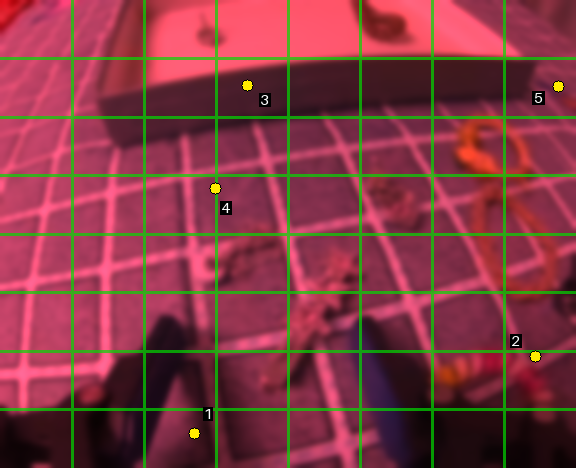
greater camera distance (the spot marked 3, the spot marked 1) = the spot marked 3
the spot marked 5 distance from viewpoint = 251 millimetres
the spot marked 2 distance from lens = 120 millimetres
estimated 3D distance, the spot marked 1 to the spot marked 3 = 157 millimetres
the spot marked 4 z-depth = 167 millimetres
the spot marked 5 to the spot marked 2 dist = 272 millimetres
